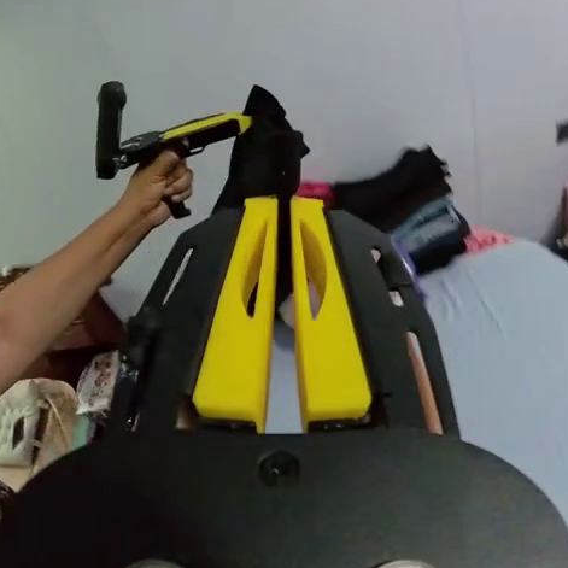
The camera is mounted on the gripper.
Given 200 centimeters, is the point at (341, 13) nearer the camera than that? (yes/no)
Yes
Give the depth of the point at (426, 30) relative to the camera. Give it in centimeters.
88.3 centimeters
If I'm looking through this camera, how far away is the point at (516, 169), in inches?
50.4 inches
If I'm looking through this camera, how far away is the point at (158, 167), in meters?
0.454 meters
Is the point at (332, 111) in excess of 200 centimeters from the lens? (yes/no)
No
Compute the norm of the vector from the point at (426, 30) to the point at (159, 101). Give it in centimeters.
99.9 centimeters
